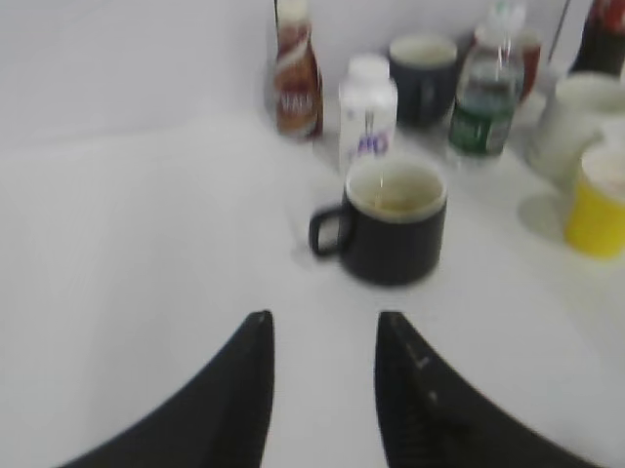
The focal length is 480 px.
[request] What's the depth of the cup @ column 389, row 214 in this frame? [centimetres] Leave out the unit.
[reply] 35.9
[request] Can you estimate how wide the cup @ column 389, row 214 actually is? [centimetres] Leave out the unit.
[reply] 9.7
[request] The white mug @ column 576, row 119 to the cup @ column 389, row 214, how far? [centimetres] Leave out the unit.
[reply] 23.6
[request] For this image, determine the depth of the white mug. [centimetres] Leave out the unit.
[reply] 45.9
